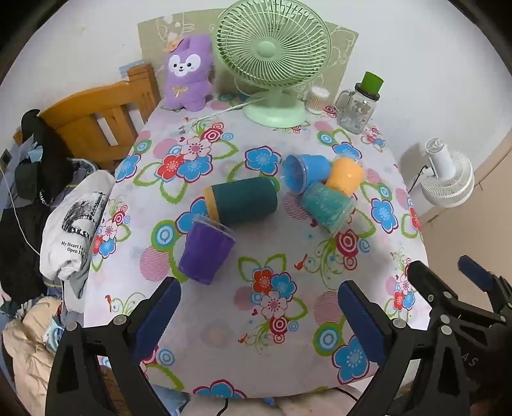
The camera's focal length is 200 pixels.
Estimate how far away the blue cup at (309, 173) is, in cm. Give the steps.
Real size ≈ 9.2 cm
Endpoints: (281, 173), (329, 174)
Apparent size = √((329 - 281)² + (174 - 173)²) = 48 px
Depth = focal length · real size / apparent size = 200 · 9.2 / 48 = 38.3 cm
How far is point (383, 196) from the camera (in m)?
0.39
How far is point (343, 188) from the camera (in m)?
0.32
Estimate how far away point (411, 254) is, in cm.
33.1
